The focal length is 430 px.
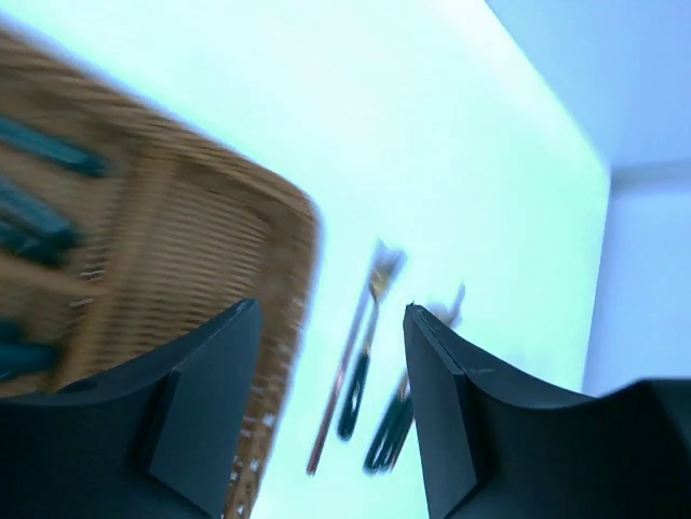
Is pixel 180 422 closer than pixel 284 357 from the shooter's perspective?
Yes

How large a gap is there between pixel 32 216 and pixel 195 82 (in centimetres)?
14.3

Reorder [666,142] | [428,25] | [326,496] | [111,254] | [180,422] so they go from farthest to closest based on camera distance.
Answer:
[666,142] > [428,25] > [326,496] > [111,254] > [180,422]

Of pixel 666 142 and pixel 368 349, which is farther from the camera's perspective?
pixel 666 142

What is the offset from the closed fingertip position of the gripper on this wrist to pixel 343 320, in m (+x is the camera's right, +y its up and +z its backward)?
(0.005, -0.037, -0.251)

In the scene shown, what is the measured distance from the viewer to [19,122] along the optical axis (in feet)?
0.760

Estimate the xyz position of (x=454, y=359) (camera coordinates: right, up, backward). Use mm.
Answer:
(23, -21, -91)

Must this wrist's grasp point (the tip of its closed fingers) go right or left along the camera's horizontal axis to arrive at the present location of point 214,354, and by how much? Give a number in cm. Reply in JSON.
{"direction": "left", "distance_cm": 2.5}

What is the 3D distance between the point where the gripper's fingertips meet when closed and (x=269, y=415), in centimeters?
16.5

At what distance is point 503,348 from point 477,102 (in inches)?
13.16

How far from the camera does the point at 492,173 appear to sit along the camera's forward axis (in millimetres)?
566

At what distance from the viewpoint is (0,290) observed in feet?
0.762

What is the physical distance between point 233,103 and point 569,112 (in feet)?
2.059

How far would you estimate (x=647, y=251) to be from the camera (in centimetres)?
78.4

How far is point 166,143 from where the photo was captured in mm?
240

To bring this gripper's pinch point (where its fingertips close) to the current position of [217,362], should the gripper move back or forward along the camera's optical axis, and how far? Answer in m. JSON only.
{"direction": "back", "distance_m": 0.045}

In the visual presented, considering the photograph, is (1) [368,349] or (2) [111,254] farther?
(1) [368,349]

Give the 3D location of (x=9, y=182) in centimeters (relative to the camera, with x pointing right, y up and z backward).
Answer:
(-18.6, 4.5, -23.2)

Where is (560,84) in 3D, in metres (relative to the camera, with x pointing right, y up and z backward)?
(0.339, 0.281, -0.661)

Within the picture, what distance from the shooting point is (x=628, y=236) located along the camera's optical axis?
81.7cm

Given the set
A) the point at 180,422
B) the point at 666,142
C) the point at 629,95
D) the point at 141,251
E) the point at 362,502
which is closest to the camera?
the point at 180,422

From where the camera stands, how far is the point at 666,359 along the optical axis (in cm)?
70.7

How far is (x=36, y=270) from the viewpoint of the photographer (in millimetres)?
203

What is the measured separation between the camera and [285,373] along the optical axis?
0.292 m

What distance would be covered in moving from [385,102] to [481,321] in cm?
30.1

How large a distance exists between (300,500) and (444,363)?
0.344 metres

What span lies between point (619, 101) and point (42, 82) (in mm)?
751
